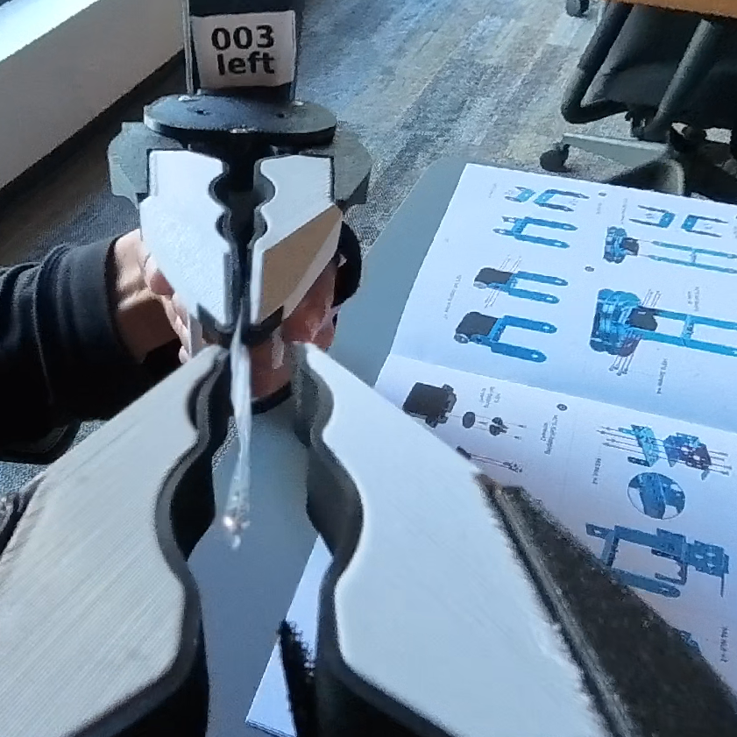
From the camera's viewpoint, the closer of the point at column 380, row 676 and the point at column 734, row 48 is the point at column 380, row 676.
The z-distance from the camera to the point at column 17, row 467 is one thousand one hundred sixty-seven millimetres.
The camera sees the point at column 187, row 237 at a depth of one hundred ninety-three millimetres.
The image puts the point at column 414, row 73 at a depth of two thousand three hundred eighteen millimetres.
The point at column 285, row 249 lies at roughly one hundred ninety-three millimetres from the camera.
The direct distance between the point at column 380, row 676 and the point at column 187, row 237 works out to one hundred fifty millimetres.
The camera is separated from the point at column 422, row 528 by eighty-nine millimetres.
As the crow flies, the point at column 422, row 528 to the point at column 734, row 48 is one thousand four hundred forty-four millimetres.
